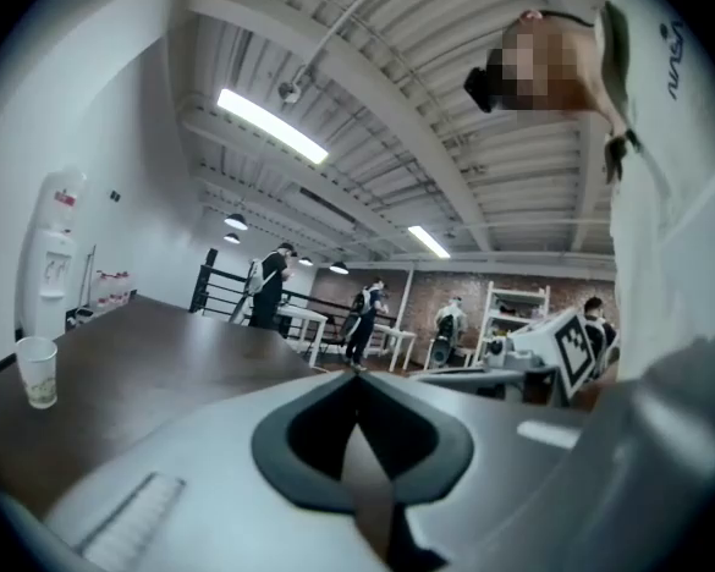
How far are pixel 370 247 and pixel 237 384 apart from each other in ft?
15.445

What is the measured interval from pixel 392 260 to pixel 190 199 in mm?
5538

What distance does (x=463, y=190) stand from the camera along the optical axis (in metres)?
2.089

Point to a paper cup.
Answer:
(36, 372)

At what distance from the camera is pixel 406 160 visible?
2.082m

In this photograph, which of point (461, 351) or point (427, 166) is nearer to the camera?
point (427, 166)

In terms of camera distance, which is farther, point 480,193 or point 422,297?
point 422,297

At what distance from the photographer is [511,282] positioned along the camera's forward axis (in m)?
3.061

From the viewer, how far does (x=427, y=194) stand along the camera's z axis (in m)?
2.650

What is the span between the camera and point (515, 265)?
10.019 feet

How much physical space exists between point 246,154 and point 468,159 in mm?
2926

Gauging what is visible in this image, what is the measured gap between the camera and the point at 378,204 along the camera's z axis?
331.0 centimetres

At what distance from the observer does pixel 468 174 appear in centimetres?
195.5

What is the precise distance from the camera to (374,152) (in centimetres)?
207.5

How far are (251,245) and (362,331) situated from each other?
475.7cm

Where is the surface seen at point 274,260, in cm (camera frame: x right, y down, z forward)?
(-94.9, -28.8, 198.8)

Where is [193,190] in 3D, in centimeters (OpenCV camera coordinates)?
(-384.0, -227.1, 316.7)

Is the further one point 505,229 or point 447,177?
point 505,229
